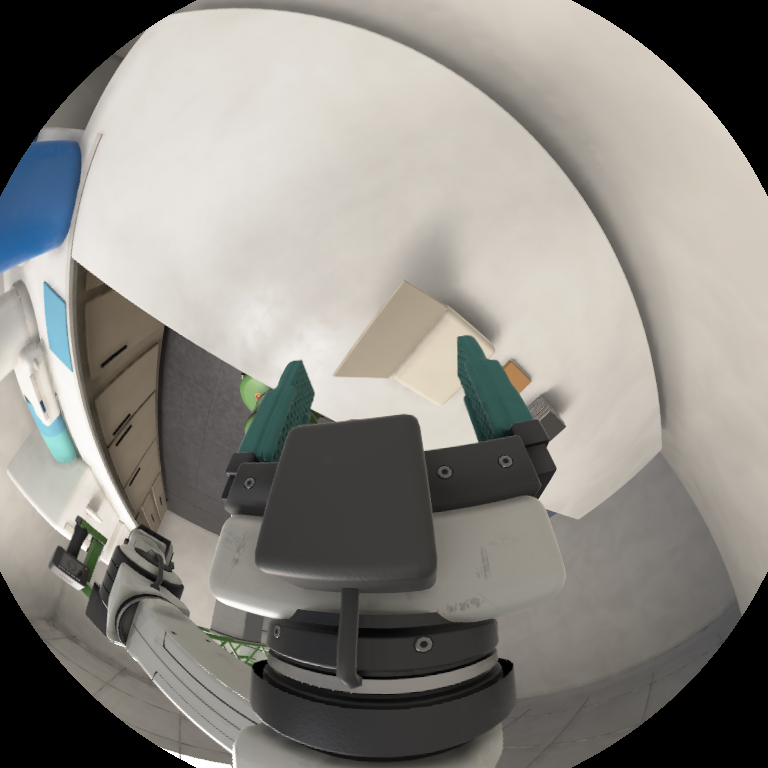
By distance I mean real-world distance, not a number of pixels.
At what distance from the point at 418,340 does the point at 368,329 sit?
12.0 cm

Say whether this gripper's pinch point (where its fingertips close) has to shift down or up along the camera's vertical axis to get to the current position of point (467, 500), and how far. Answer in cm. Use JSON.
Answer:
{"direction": "down", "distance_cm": 4.0}

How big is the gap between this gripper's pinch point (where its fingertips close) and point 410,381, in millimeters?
302

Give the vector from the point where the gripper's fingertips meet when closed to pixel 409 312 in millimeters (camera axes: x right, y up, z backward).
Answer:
(36, 84, -175)

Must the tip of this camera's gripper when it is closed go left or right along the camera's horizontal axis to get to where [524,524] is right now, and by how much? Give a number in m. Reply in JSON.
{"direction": "right", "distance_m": 0.035}

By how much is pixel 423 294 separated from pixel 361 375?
151mm

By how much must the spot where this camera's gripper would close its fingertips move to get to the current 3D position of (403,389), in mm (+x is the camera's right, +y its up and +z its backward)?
(42, -22, -369)

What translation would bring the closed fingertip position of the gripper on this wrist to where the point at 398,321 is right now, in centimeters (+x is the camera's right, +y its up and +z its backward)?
(2.1, 7.2, -17.7)

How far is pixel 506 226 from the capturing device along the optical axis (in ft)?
1.14

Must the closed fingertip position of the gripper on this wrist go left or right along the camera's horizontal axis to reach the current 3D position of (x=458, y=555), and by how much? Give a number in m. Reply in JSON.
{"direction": "right", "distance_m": 0.018}

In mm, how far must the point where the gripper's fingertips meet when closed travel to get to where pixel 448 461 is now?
97

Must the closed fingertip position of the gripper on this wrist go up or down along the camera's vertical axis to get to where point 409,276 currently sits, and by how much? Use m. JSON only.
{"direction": "up", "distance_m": 0.167}

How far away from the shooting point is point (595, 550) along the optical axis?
7.278 ft

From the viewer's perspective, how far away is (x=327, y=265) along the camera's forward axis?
383 mm

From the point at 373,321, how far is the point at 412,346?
0.397 feet

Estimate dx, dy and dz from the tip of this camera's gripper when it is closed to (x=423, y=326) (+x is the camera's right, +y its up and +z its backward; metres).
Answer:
(0.062, 0.076, -0.223)

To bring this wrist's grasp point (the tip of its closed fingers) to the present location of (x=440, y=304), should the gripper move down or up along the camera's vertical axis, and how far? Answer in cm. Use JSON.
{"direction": "up", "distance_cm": 10.6}

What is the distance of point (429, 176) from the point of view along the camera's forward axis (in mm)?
304

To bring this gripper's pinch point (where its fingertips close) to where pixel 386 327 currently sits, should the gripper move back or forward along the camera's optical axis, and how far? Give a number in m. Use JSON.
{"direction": "forward", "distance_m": 0.172}

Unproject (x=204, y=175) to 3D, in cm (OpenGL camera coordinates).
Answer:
(-31.0, 36.0, -26.1)
